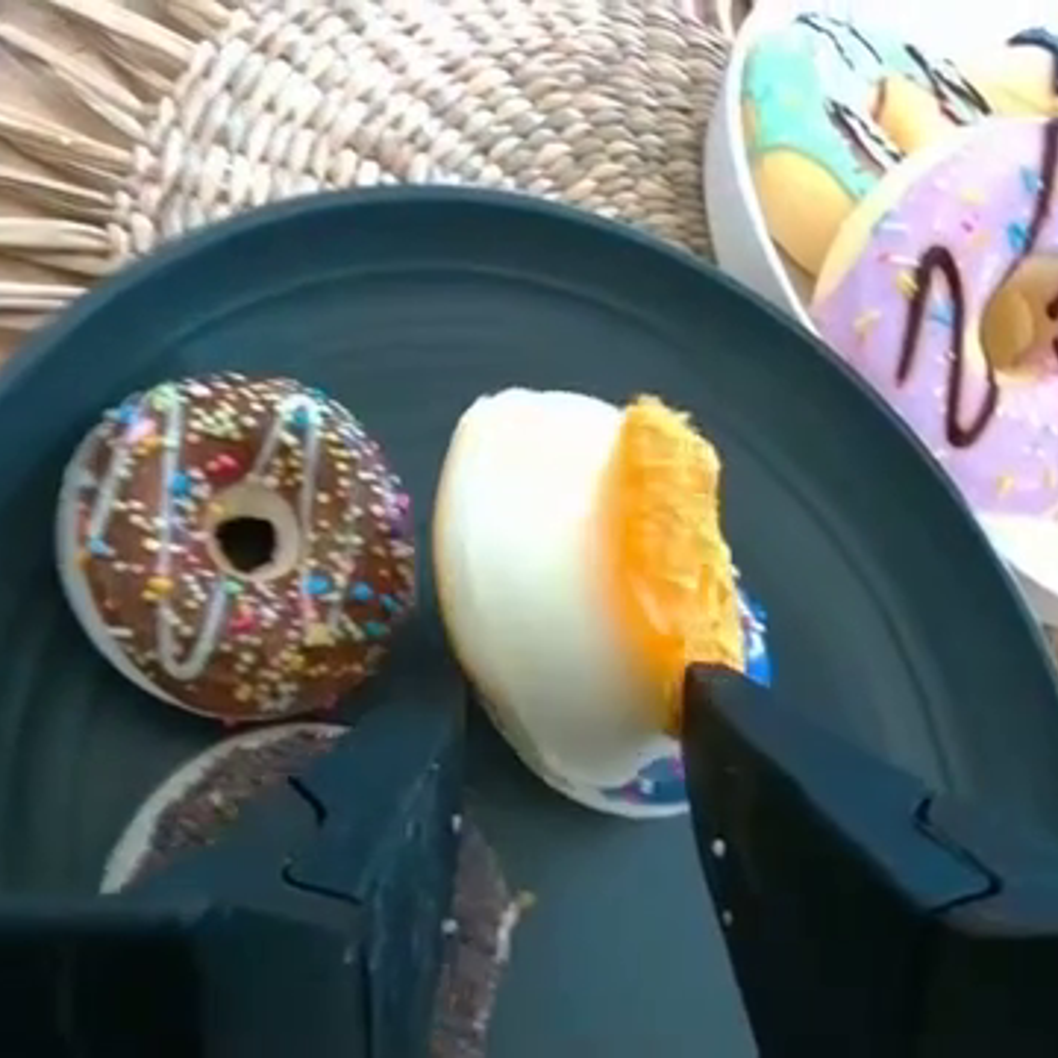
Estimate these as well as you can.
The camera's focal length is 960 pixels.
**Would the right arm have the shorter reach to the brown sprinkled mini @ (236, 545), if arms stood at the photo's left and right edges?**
No

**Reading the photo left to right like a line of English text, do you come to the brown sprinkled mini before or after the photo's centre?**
Before

